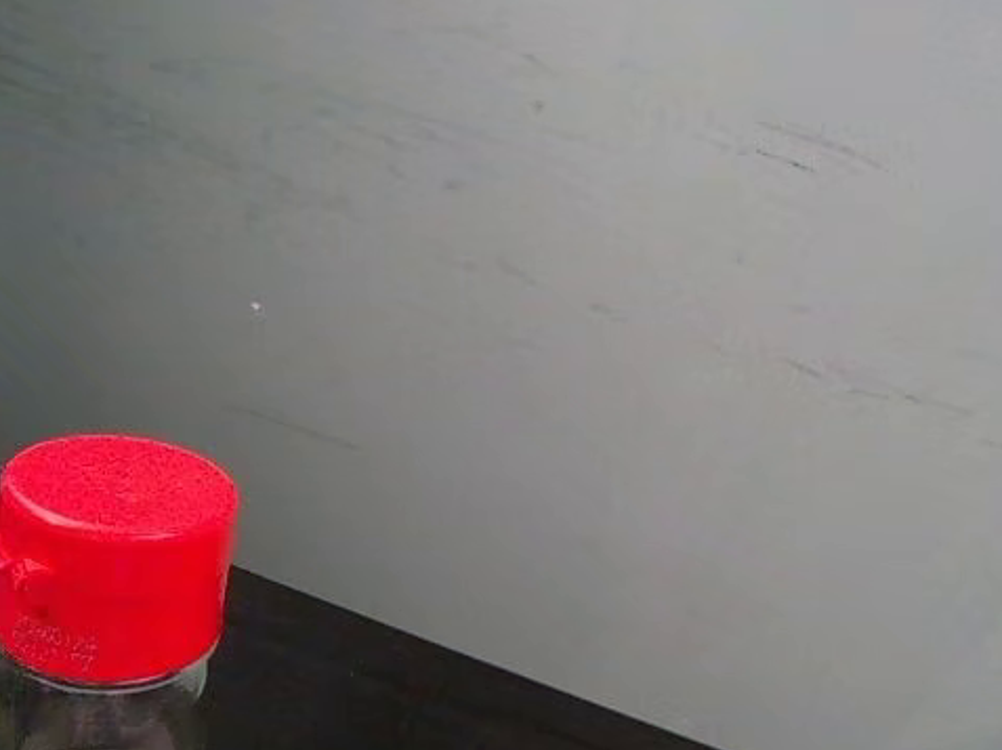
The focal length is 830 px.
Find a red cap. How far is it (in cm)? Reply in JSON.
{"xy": [110, 528], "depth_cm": 9.7}
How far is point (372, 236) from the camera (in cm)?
63.3
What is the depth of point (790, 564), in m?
0.67
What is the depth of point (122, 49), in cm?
61.7
